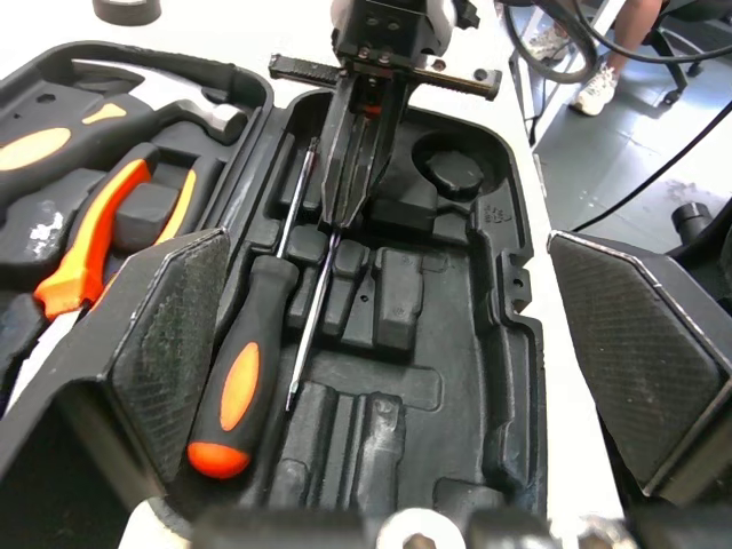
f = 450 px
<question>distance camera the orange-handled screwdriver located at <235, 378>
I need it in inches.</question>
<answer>6.6 inches</answer>
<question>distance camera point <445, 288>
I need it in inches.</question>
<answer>9.3 inches</answer>
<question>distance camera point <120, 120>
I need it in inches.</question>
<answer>9.3 inches</answer>
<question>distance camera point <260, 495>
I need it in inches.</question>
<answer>6.3 inches</answer>
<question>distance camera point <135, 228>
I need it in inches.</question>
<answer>8.2 inches</answer>
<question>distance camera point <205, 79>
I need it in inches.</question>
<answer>11.0 inches</answer>
